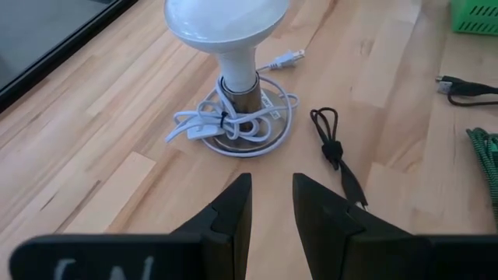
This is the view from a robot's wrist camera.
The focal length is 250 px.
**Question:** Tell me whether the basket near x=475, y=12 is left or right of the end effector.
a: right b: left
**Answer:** a

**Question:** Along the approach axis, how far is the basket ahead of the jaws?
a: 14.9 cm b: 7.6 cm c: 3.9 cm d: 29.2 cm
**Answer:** d

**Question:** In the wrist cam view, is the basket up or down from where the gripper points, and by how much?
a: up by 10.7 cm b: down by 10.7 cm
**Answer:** a

